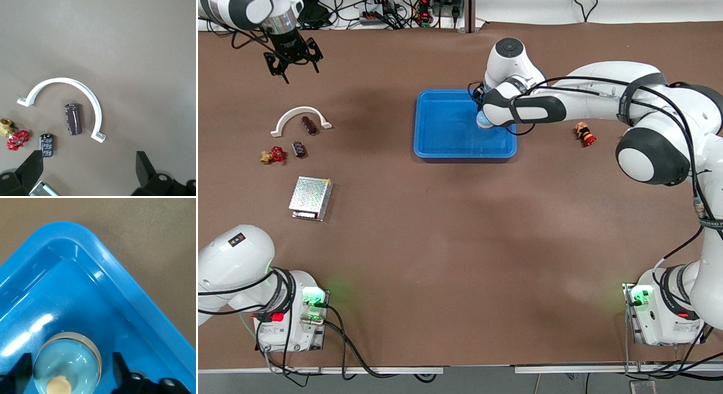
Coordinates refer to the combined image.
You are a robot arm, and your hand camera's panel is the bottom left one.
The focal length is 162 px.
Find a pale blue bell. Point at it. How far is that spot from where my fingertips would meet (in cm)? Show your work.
Where the fingertips would meet: at (71, 357), depth ~ 16.4 cm
Pale blue bell: at (67, 365), depth ~ 13.8 cm
Ahead = object depth - fingertip depth = 13.8 - 16.4 = -2.6 cm
Right of the fingertips ~ -0.2 cm
Down from the fingertips ~ -0.3 cm
Straight-line distance = sqrt(ahead**2 + right**2 + down**2) = sqrt((-2.6)**2 + (-0.2)**2 + (-0.3)**2) = 2.6 cm
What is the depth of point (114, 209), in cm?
14.8
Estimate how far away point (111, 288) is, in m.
0.139
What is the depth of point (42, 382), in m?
0.145
